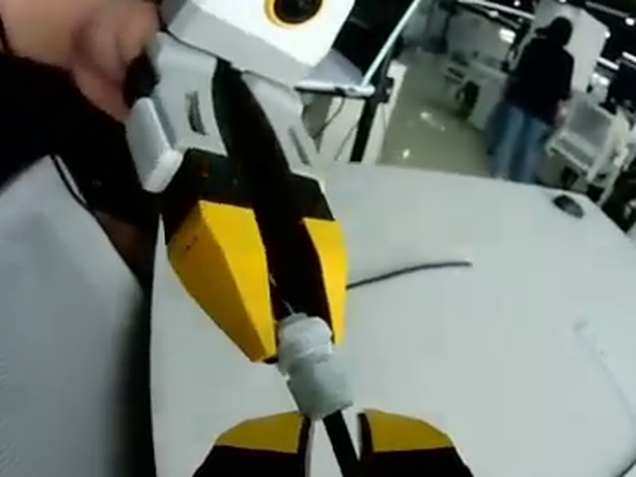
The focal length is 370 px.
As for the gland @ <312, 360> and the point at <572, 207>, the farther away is the point at <572, 207>.
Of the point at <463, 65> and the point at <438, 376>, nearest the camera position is the point at <438, 376>.
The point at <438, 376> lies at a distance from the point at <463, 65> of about 474.1 centimeters.
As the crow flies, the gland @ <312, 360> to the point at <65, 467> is 23.6 centimeters.
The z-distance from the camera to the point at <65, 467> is 18.4 centimeters.
